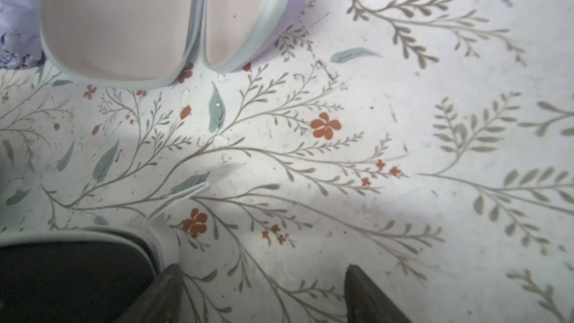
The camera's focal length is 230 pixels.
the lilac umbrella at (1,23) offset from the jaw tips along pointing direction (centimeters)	15
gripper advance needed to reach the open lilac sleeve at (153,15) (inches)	5
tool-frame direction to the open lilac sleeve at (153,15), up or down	up
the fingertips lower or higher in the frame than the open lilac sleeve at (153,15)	lower
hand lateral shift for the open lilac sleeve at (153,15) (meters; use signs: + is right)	-0.08
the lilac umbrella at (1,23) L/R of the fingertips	left
